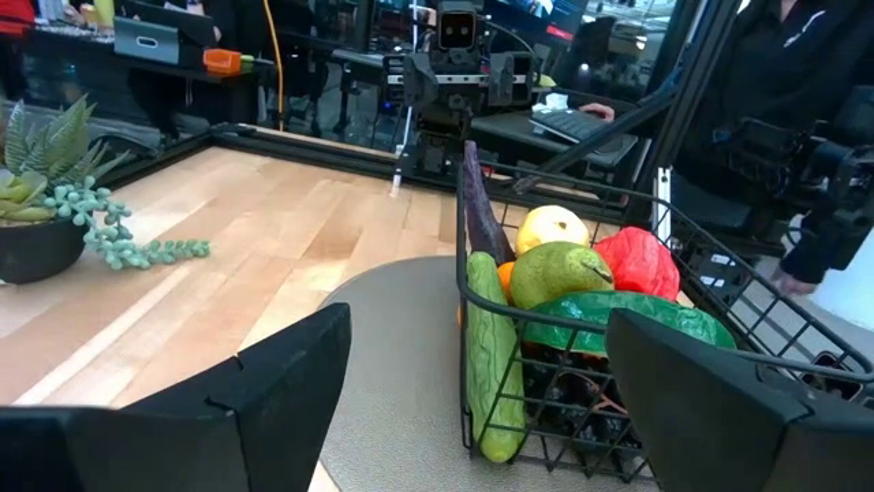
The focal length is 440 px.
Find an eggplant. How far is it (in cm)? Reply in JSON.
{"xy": [486, 234], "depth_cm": 43.9}
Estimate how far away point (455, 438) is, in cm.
29.9
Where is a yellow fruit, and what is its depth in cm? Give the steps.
Location: (553, 224)
Edges: (517, 232), (584, 223)
Span in pixels = √((584 - 517)² + (232 - 223)²) = 68 px
Physical span ≈ 6.7 cm
Distance = focal length × physical span / span in pixels = 440 × 6.7 / 68 = 43.4 cm
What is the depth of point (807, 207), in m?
0.755
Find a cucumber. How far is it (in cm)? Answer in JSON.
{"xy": [489, 339], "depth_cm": 31.6}
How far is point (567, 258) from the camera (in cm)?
31.9
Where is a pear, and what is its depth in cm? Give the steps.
Location: (563, 267)
Edges: (511, 282), (603, 260)
Span in pixels = √((603 - 511)² + (282 - 260)²) = 95 px
Physical span ≈ 7.1 cm
Distance = focal length × physical span / span in pixels = 440 × 7.1 / 95 = 32.9 cm
